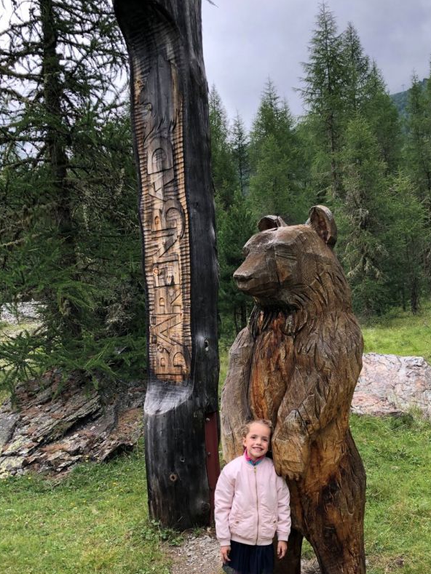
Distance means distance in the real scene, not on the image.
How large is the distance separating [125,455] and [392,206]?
1537 centimetres

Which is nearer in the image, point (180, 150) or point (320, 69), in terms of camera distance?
point (180, 150)

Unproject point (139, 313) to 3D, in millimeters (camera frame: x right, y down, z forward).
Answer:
(-1267, 459, 8111)

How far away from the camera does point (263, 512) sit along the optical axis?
259cm

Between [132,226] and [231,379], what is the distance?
5.16 meters

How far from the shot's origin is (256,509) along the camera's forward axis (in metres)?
2.60

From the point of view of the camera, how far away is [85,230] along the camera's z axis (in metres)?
7.61

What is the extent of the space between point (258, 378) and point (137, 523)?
256 centimetres

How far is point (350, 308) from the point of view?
9.64ft

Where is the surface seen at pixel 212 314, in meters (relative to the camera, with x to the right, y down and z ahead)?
(-0.02, 0.28, 4.81)

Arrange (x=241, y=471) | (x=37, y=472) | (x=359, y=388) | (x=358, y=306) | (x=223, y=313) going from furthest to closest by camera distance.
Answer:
(x=358, y=306), (x=223, y=313), (x=359, y=388), (x=37, y=472), (x=241, y=471)

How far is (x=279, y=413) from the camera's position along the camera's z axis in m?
2.70

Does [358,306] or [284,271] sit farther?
[358,306]

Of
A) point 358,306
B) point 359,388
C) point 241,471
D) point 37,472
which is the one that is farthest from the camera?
point 358,306

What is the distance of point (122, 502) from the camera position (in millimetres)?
5181

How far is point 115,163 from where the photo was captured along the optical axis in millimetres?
7641

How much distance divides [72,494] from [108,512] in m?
0.92

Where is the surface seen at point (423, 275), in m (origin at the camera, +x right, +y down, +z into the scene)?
(9.59, -0.53, 21.85)

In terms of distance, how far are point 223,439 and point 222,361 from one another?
9.74 m

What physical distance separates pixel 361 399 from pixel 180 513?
4.09 metres

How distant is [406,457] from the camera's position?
5775 millimetres

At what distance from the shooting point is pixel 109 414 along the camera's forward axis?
7323 millimetres
